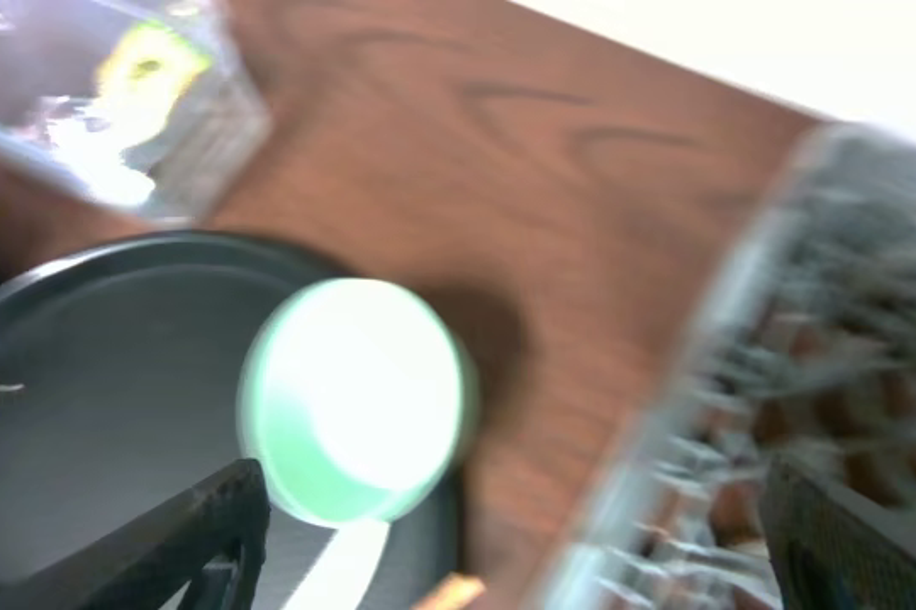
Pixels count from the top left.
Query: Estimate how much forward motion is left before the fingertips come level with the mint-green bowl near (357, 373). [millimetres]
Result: approx. 187 mm
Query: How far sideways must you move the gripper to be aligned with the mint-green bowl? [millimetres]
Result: 87 mm left
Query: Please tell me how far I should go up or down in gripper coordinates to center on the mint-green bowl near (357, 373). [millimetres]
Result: 90 mm down
